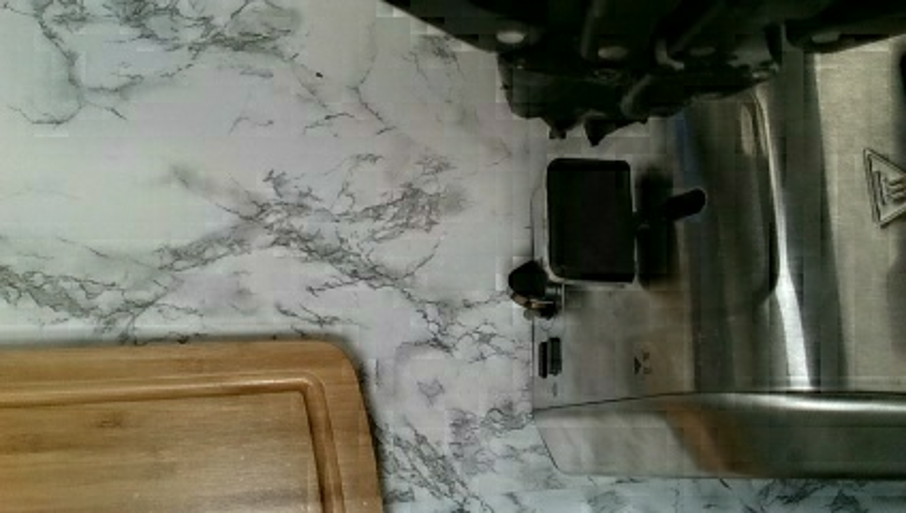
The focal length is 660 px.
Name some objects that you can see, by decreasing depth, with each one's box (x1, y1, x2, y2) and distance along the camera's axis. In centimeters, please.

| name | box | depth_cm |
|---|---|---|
| wooden cutting board | [0, 342, 380, 513] | 29.1 |
| stainless steel appliance | [511, 38, 906, 477] | 17.8 |

